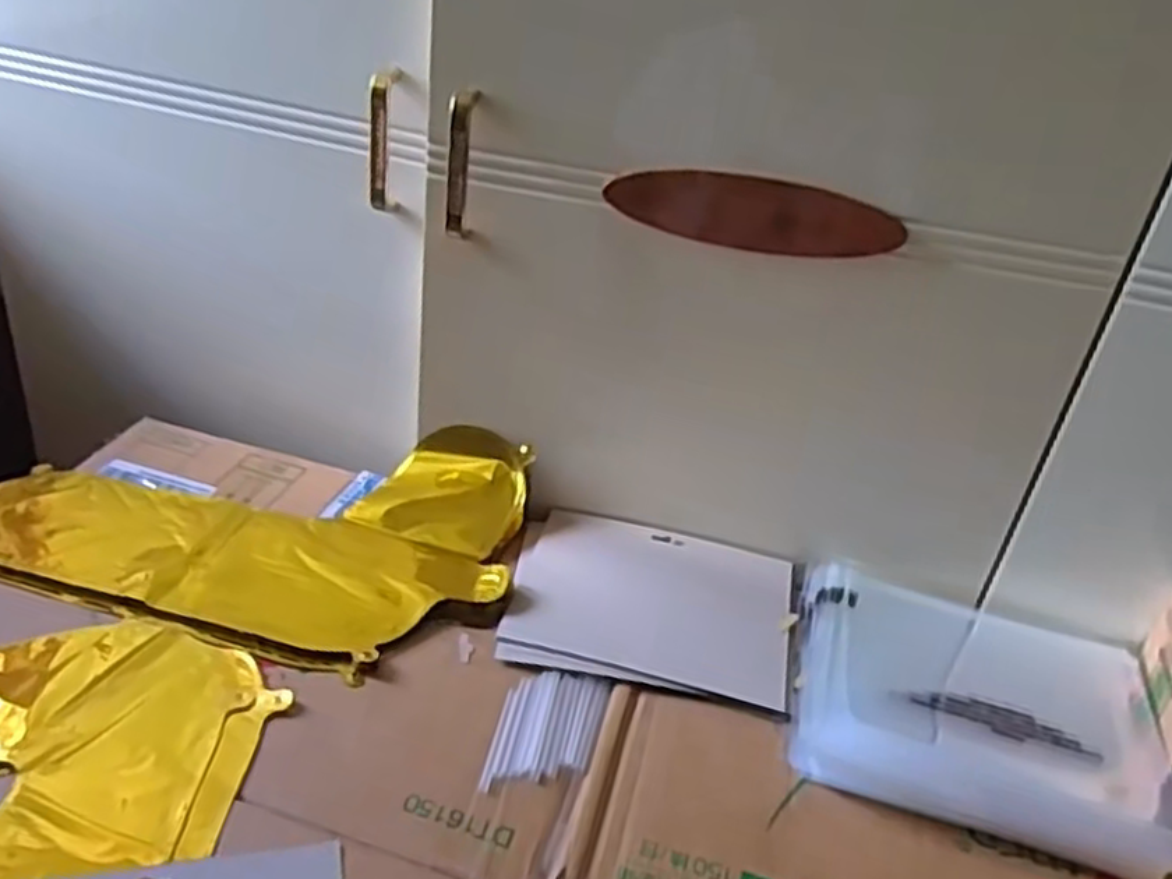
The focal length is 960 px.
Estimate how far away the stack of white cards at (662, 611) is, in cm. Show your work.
Endpoints: (513, 584), (790, 638)
Physical span ≈ 20.5 cm
Span in the image = √((790 − 513)² + (638 − 584)²) = 282 px
Depth = focal length × physical span ÷ span in the image = 960 × 20.5 ÷ 282 = 69.8 cm
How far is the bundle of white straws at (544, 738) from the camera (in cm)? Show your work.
Endpoints: (478, 789), (609, 683)
Physical span ≈ 10.4 cm
Span in the image = √((609 − 478)² + (789 − 683)²) = 169 px
Depth = focal length × physical span ÷ span in the image = 960 × 10.4 ÷ 169 = 59.1 cm
